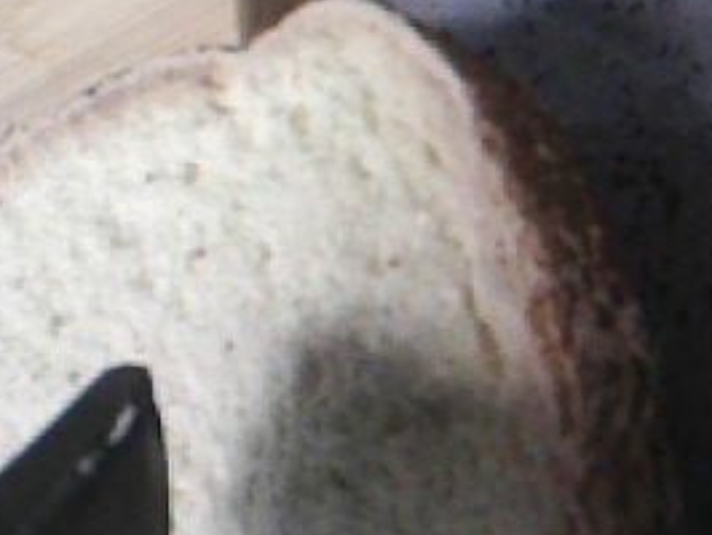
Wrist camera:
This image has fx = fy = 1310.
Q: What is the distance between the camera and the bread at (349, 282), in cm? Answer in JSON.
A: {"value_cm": 13.3}
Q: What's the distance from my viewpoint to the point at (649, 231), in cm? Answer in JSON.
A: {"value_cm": 14.8}
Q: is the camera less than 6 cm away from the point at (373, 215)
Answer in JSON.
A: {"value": false}
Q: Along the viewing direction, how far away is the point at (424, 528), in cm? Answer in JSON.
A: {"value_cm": 12.2}
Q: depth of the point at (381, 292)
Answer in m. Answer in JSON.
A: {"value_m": 0.130}
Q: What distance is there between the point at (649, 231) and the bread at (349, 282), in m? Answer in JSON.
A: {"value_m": 0.038}
